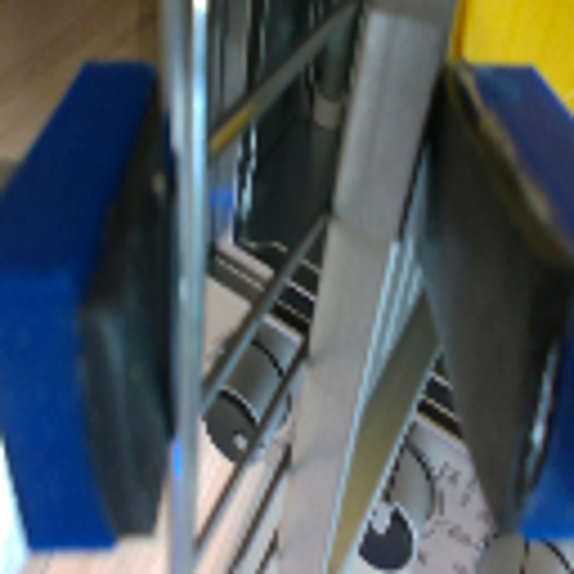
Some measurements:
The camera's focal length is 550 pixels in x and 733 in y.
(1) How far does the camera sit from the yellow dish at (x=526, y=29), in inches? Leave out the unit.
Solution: 7.5
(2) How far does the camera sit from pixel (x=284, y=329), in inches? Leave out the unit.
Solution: 9.9
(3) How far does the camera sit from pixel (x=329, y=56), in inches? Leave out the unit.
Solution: 11.1
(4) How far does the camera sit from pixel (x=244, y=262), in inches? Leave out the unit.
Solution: 9.7
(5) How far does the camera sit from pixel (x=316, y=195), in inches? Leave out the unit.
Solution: 10.4
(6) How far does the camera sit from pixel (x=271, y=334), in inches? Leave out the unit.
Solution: 10.1
